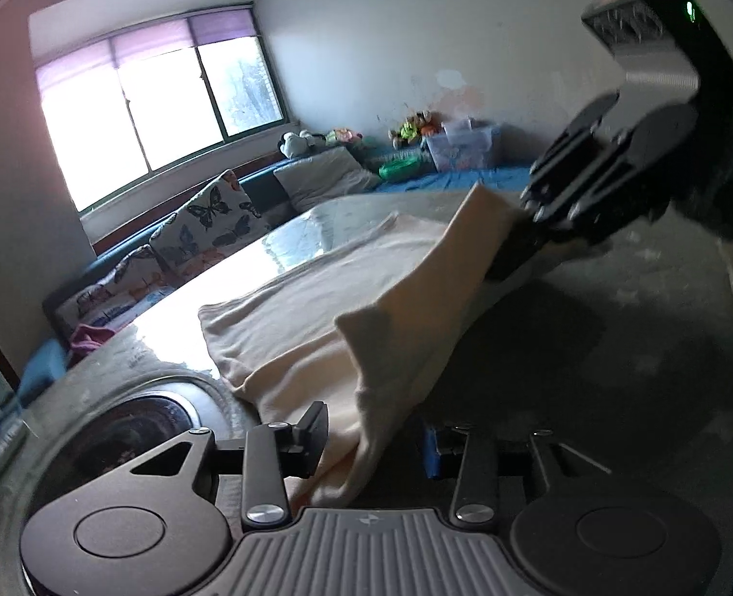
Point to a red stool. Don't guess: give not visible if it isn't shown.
not visible

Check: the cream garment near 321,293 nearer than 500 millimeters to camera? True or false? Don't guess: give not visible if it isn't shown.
True.

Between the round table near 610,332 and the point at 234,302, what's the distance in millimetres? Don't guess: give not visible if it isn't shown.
366 millimeters.

